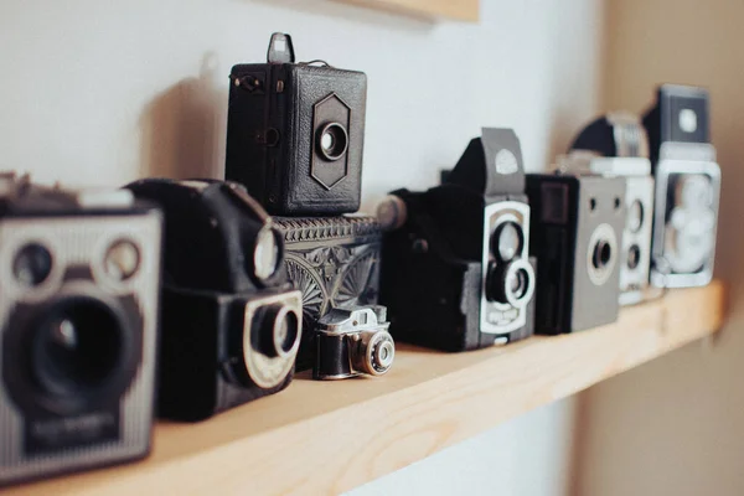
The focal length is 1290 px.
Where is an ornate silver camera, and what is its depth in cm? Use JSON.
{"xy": [683, 189], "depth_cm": 99.3}
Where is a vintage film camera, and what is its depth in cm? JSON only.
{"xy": [222, 300], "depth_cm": 58.6}
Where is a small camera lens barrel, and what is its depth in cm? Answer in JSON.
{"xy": [77, 346], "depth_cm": 53.5}
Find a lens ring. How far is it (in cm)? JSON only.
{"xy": [602, 254], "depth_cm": 85.3}
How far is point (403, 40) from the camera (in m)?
0.884
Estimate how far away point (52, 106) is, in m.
0.661
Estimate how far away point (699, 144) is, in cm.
102.4
